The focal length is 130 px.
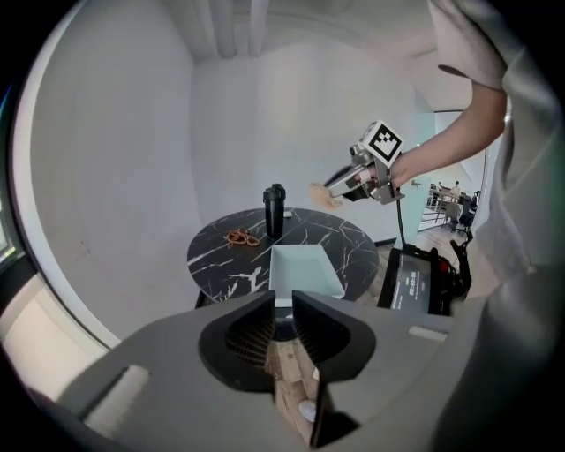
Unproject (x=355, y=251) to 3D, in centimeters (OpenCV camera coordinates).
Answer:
(26.6, 8.9, 44.1)

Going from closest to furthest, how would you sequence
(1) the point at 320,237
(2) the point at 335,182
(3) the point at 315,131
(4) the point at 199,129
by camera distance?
(2) the point at 335,182 < (1) the point at 320,237 < (4) the point at 199,129 < (3) the point at 315,131

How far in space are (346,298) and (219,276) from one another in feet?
1.100

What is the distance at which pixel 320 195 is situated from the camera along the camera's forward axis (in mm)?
259

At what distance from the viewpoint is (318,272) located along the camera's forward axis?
35.6 cm

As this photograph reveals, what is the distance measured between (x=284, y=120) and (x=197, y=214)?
100.8cm

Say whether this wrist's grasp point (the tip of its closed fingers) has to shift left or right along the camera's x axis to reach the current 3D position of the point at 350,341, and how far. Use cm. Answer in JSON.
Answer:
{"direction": "right", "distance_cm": 2.2}

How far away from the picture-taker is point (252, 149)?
2.898 feet

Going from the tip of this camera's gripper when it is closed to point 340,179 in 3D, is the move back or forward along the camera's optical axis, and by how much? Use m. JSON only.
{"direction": "forward", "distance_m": 0.137}

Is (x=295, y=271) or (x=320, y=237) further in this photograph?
(x=320, y=237)

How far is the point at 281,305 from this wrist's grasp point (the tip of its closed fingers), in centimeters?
19.3

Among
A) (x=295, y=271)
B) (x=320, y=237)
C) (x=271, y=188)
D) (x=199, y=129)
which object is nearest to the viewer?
(x=295, y=271)

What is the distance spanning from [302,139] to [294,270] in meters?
0.972

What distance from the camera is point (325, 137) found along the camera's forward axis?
0.931 meters

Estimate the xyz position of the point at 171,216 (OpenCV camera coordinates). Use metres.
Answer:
(-0.641, -0.057, 0.648)

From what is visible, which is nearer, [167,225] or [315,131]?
[167,225]

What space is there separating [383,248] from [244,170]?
1880 millimetres

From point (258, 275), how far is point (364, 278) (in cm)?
29.7

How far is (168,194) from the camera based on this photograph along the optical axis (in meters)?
0.608

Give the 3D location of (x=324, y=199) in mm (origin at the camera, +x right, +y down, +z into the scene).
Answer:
(87, -54, 262)

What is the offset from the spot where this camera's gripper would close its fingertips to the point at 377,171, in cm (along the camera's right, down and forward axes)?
(16.5, -15.3, 9.1)

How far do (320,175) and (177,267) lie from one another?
1.239 m

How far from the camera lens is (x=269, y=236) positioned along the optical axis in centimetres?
55.3

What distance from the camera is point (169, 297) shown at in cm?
55.0

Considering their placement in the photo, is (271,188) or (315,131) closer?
(271,188)

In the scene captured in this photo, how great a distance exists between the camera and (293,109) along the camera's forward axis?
80.5 cm

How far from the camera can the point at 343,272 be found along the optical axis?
1.162 ft
